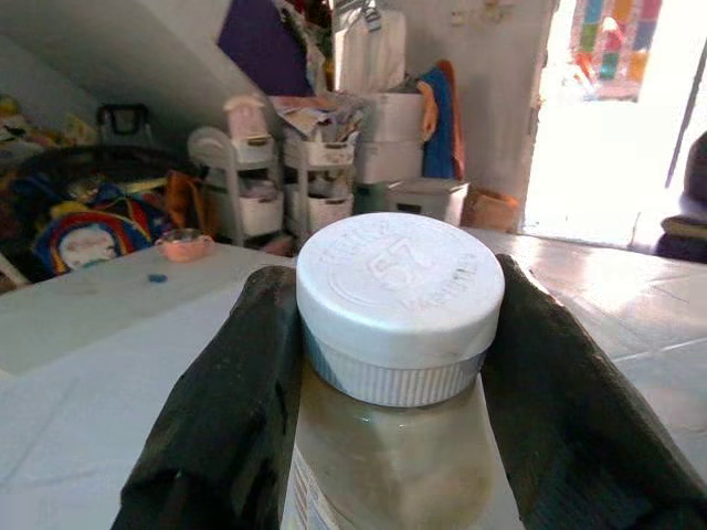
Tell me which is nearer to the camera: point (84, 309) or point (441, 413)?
point (441, 413)

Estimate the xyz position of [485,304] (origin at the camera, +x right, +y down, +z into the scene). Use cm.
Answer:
(2.1, 0.7, 7.1)

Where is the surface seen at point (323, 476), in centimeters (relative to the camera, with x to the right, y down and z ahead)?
(-0.6, 4.3, 8.8)

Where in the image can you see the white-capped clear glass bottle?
[393,331]

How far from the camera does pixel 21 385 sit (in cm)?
28.0

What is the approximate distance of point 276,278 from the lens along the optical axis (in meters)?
0.084

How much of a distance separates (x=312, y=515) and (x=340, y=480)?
0.057 ft

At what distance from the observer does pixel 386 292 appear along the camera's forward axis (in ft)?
0.238

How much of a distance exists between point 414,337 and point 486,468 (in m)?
0.040

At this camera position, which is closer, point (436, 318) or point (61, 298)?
point (436, 318)

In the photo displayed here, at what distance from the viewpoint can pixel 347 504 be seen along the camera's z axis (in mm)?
87

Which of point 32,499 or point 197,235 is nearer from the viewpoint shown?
point 32,499

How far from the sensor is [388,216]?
0.102m

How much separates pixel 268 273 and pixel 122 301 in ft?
3.239

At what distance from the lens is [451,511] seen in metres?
0.084

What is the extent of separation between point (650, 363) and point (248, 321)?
0.364 metres

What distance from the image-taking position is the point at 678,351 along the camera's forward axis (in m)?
0.354

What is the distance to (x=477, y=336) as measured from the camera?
70mm
